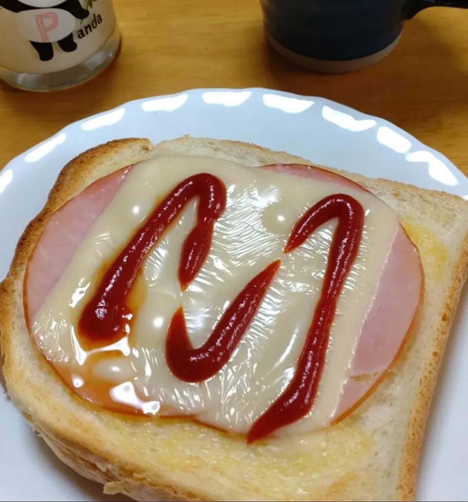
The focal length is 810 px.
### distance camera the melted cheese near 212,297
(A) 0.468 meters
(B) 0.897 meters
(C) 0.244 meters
C

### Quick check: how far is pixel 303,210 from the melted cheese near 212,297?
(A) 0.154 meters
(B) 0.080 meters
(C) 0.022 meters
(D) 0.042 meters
D

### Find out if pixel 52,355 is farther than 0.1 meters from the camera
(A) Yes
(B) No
A

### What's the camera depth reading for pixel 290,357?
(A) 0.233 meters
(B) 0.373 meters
A

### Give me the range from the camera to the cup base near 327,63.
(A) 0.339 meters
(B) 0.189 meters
A

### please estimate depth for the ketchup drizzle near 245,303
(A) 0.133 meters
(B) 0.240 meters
B

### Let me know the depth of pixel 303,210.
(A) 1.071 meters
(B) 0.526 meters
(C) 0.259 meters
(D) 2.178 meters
C

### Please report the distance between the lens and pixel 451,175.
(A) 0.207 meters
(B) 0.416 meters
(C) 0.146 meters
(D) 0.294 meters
D

